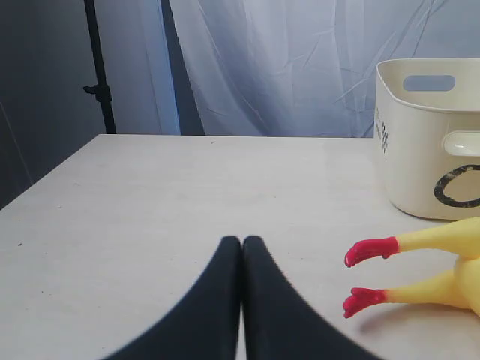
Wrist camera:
On which side, left or right, of the fingers is the yellow rubber chicken? Reply in plain English. -> To line up with the yellow rubber chicken, the gripper must shift right.
Along the gripper's pointing direction, how far is the fingertip plane from the yellow rubber chicken? A rough figure will do. Reply in plain English. -> Along the gripper's pointing direction, the yellow rubber chicken lies ahead of the fingertips by 158 mm.
In this wrist-cam shot, should you move up or down to point straight at the yellow rubber chicken? Reply in plain English. -> In image space, the end effector points at the yellow rubber chicken after moving down.
